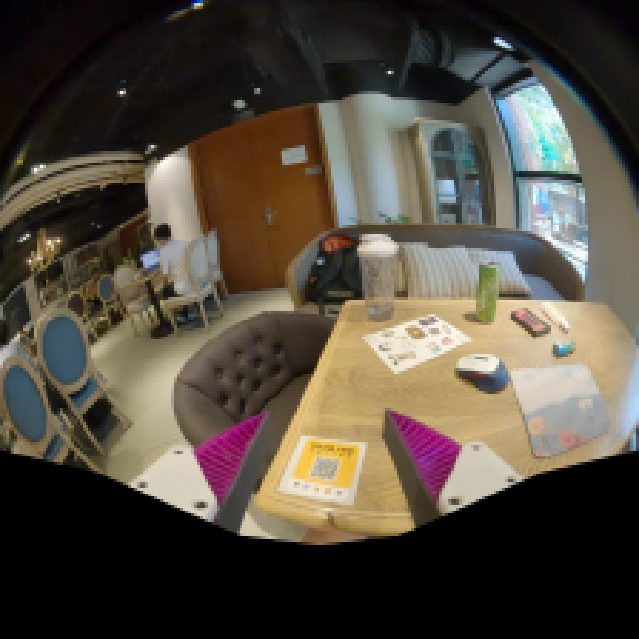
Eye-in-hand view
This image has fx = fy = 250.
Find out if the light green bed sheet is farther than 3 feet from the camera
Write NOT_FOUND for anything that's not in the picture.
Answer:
NOT_FOUND
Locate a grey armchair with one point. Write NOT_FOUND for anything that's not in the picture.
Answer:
(243, 366)
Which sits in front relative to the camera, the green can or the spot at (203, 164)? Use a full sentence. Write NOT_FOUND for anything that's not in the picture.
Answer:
Comparing how far the green can and the spot at (203, 164) are from the camera, the nearer is the green can.
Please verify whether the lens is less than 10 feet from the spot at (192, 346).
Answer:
yes
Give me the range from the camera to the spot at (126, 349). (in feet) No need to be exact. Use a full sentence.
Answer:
Looking through the camera, the spot at (126, 349) is about 8 feet away.
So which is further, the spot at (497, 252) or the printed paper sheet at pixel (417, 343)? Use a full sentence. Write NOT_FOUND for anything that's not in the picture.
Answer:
Comparing how far the spot at (497, 252) and the printed paper sheet at pixel (417, 343) are from the camera, the farther is the spot at (497, 252).
